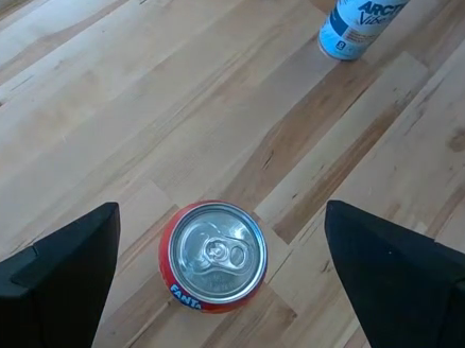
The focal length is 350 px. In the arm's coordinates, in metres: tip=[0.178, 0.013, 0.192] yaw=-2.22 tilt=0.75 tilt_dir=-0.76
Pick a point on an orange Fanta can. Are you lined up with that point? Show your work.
Orange Fanta can: pixel (211, 255)
Going straight down, the gripper lands at: (195, 254)
Gap right in the image ≈ 0.009 m
Gap up in the image ≈ -0.001 m
Image right, in the arm's axes = (cos(yaw), sin(yaw)) = (cos(-2.22), sin(-2.22)) = (-0.605, -0.797)
Image up, in the arm's axes = (-sin(yaw), cos(yaw)) = (0.797, -0.605)
Move = gap right × image right + gap up × image up = 0.009 × (-0.605, -0.797) + (-0.001) × (0.797, -0.605) = (-0.006, -0.007) m
Goal = tip + move = (0.178, 0.013) + (-0.006, -0.007) = (0.172, 0.006) m
Distance to move = √((-0.006)² + (-0.007)²) = 0.009 m
Lined up (within 0.02 m)? 0.009 < 0.02, so yes
